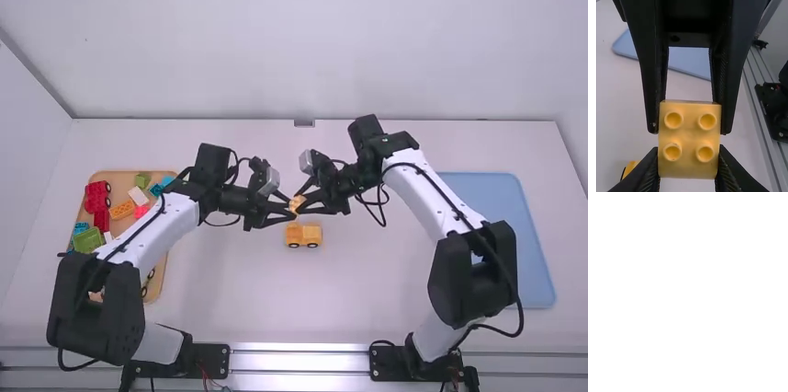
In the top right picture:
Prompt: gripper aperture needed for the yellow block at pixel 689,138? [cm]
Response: 3.1cm

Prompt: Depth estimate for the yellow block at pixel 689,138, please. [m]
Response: 0.077m

